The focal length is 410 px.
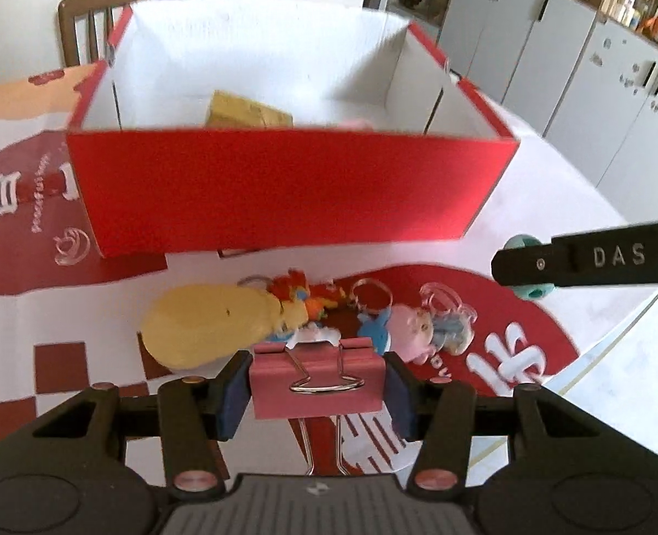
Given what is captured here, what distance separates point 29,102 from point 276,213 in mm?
371

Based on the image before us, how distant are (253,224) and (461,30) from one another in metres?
2.56

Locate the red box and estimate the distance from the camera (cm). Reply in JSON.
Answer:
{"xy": [288, 187], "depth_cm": 23.5}

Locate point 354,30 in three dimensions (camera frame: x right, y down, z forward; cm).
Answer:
(2.7, -23.5, 35.9)

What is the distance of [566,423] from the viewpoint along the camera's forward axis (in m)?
0.07

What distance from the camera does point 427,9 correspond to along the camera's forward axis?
2406mm

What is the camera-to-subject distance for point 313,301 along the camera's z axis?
0.24 metres

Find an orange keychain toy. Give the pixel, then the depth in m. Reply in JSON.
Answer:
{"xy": [298, 288], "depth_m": 0.247}

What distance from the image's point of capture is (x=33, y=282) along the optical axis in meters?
0.22

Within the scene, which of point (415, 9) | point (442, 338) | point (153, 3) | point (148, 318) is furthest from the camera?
point (415, 9)

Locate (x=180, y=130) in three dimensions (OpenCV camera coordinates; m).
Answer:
(-0.072, -0.066, 0.181)

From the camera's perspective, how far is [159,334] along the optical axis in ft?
0.66

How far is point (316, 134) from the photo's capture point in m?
0.20

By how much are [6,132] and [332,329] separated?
1.305ft

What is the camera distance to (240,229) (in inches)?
10.18

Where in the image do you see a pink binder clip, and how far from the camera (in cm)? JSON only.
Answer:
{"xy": [316, 381], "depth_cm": 13.6}

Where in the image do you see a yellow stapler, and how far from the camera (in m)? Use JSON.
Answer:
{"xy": [211, 329], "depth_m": 0.202}

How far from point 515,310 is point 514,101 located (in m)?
2.20

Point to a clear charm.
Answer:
(447, 318)

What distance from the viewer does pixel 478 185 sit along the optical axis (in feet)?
0.89

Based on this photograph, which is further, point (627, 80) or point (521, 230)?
point (627, 80)

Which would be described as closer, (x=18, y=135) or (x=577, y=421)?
(x=577, y=421)
